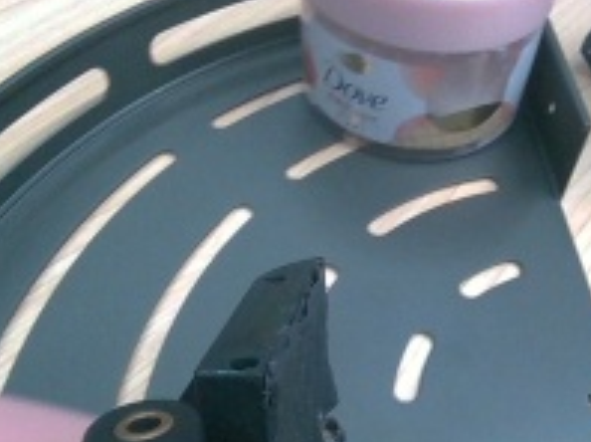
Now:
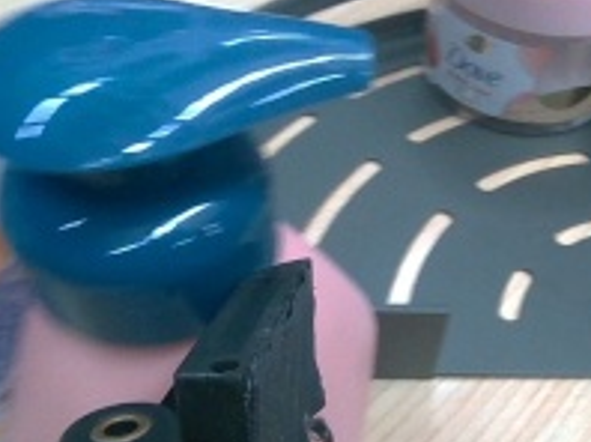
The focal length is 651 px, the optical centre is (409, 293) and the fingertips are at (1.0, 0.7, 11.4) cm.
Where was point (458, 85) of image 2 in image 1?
[339, 109]
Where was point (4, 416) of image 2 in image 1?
out of view
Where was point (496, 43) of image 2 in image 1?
[376, 62]
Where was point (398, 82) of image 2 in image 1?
[274, 105]
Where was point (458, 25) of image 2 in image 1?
[330, 41]
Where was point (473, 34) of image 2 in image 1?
[348, 52]
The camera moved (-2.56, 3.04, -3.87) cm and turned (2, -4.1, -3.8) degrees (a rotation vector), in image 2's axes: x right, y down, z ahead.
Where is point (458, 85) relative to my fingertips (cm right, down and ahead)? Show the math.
In image 1: (339, 109)
Lens distortion: small
Corrected for the turn = (339, 109) rotated by (-2, 4.1, 3.8) degrees = (398, 131)
Disparity in x = 398 - 458 = -60 px
Pixels from centre = 398 - 409 = -11 px
Depth = (focal length * move right - pixels from centre * move ahead) / disparity = (651 * (-2.56) - (-11) * (-3.87)) / (-60) = (-1666.56 - 42.57) / (-60) = -1709.13 / (-60) = 28.5 cm
Right of the camera = (x - centre x) * depth / focal length = (458 - 409) * 28.5 / 651 = 2.1 cm
Down from the camera = (y - centre y) * depth / focal length = (85 - 293) * 28.5 / 651 = -9.1 cm
Offset = (right, down, depth) - fingertips = (2.1, -9.1, 28.5) - (1.0, 0.7, 11.4) = (1.1, -9.8, 17.1) cm
Between the fingers? no
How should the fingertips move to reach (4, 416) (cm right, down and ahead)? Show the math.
In image 1: out of view, so can't triangulate
Depth by eye ≈ 13.0 cm
Right of the camera = (x - centre x) * depth / focal length = (4 - 409) * 13.0 / 651 = -8.1 cm
Down from the camera = (y - centre y) * depth / focal length = (416 - 293) * 13.0 / 651 = 2.5 cm
Offset = (right, down, depth) - fingertips = (-8.1, 2.5, 13.0) - (1.0, 0.7, 11.4) = (-9.1, 1.8, 1.6) cm
Between the fingers? no
